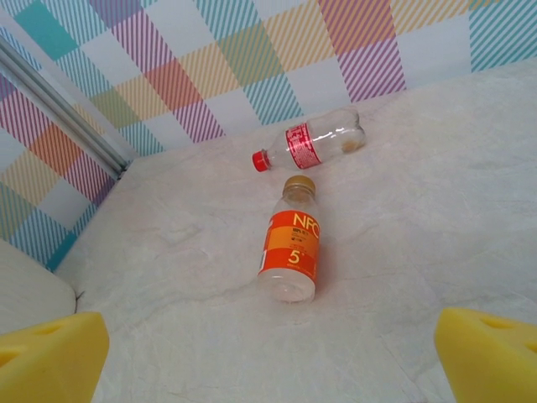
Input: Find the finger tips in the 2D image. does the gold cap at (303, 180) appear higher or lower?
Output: higher
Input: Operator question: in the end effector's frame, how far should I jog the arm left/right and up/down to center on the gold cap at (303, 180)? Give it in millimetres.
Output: 45 mm right / 84 mm down
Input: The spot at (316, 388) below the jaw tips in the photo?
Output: yes
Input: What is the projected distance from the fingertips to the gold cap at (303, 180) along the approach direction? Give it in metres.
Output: 0.312 m
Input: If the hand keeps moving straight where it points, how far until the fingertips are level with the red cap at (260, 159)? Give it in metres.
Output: 0.390 m
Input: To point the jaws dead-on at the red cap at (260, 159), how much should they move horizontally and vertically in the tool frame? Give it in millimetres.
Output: 9 mm left / 84 mm down
